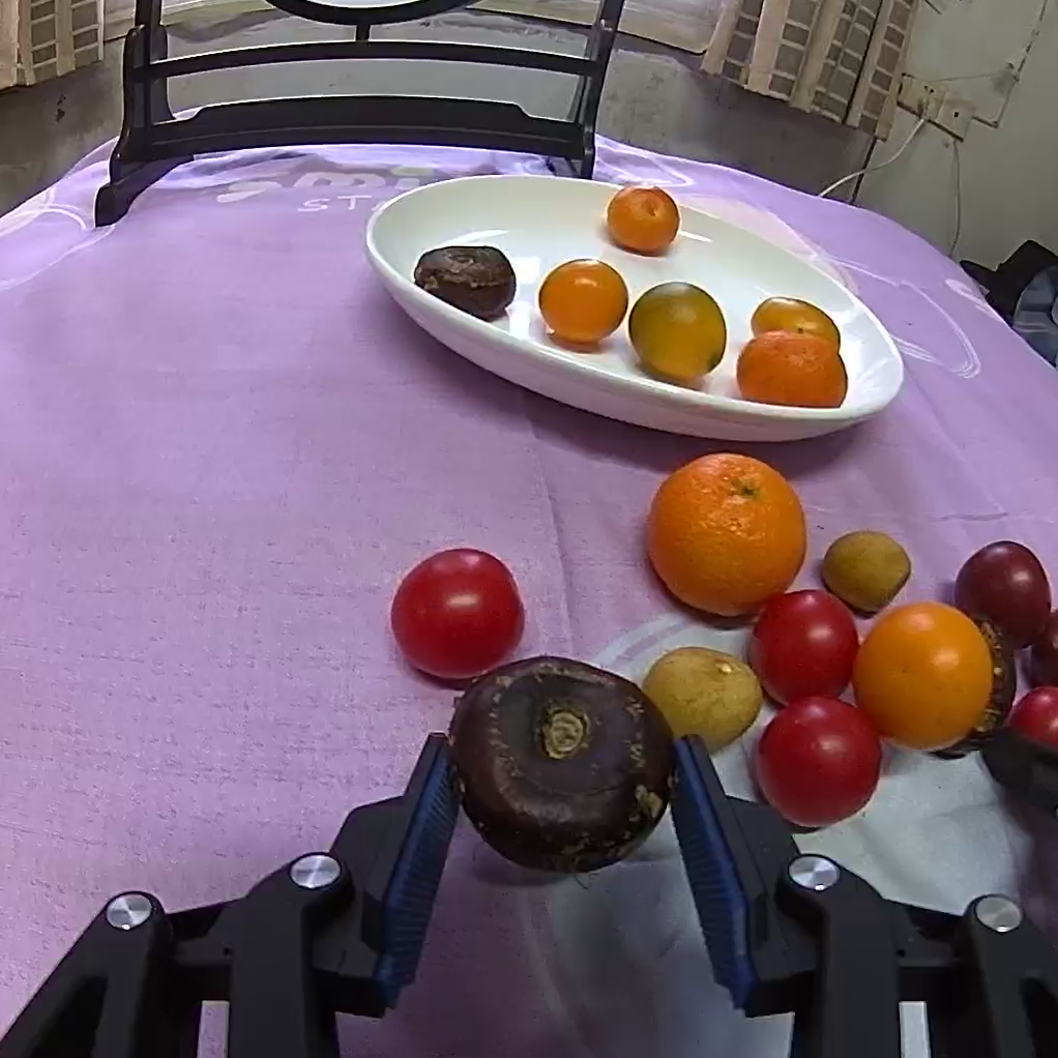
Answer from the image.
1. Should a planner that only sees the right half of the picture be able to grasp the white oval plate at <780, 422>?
yes
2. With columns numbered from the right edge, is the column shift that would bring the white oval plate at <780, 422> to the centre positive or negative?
positive
